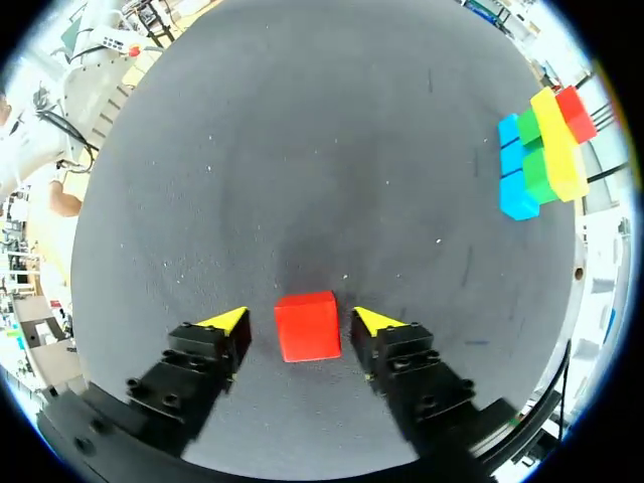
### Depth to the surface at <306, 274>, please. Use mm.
125 millimetres.

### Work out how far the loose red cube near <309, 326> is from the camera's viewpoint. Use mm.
92 millimetres.

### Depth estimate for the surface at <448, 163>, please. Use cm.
12.8 centimetres.

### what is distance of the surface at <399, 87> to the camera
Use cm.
13.4 centimetres.

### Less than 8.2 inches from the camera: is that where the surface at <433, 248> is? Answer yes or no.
Yes.

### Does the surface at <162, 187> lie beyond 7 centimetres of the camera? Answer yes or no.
Yes.

